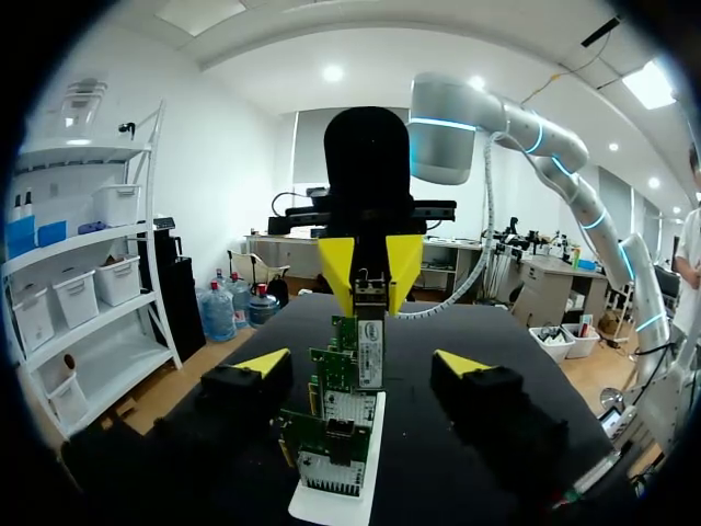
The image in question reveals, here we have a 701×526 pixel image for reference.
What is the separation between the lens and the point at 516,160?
2.38m

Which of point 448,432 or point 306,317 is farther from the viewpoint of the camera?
point 306,317

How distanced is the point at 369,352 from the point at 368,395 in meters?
0.10

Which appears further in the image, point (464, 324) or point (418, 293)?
point (418, 293)

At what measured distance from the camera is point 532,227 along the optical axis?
2483 millimetres

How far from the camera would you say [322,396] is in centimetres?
19.9

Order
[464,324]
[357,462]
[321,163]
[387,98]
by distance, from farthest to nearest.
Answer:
[321,163] → [387,98] → [464,324] → [357,462]

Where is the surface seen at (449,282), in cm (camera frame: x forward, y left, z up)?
(274.4, -111.1, -18.0)

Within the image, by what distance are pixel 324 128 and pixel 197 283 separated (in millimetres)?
2573

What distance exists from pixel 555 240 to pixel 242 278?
3.63 meters

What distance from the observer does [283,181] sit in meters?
3.08

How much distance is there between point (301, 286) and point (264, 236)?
0.85 m

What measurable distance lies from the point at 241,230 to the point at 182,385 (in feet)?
6.42

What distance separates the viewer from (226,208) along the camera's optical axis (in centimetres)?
218.8

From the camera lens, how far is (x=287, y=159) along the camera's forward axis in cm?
300.1

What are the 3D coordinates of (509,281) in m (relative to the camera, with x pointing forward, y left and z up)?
(1.963, -1.491, -0.133)

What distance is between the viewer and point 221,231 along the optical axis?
217.5 centimetres

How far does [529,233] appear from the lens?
1707mm

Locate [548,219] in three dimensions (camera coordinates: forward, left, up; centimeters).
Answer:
(239.9, -263.1, 67.7)

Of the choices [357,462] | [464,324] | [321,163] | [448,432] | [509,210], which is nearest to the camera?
[357,462]

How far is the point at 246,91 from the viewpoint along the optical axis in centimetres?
192.0

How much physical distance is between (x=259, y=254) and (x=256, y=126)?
1776 mm

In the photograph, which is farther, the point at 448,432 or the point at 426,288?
the point at 426,288
